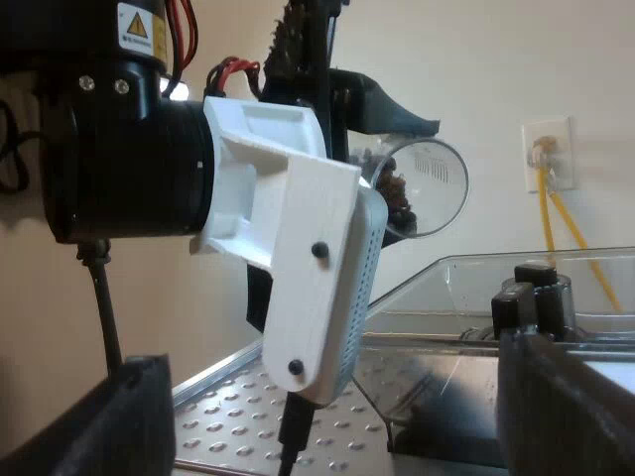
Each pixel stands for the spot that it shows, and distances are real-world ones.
The distance of the point at (x=421, y=126) from the point at (x=393, y=212) is about 4.7 cm.
The distance of the point at (x=453, y=317) from the point at (x=444, y=70) is about 82.0 cm.
The distance of the point at (x=412, y=285) from the point at (x=380, y=378) is about 10.0 cm.
